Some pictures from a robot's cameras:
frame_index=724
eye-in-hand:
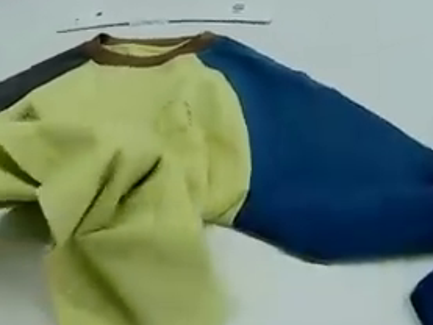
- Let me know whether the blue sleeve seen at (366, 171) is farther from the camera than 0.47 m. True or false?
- False.
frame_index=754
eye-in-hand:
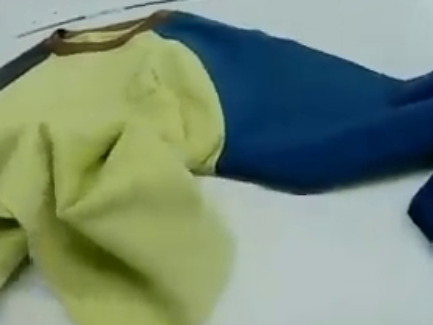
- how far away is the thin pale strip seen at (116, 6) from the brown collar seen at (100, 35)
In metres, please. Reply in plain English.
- The distance is about 0.090 m.
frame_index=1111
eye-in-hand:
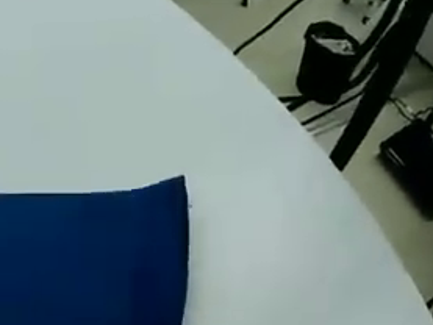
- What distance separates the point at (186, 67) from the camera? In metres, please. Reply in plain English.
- Looks like 0.253 m.
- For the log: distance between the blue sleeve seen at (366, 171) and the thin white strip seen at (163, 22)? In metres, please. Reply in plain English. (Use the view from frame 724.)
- ~0.294 m
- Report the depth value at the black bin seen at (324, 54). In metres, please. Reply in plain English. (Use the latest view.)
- Estimated at 1.293 m.
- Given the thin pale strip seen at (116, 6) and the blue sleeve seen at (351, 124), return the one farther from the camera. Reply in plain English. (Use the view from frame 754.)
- It's the thin pale strip.
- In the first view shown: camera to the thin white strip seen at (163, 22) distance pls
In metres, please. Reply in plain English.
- 0.376 m or so.
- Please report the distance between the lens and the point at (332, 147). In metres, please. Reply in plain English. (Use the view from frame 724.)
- It's roughly 0.215 m from the lens.
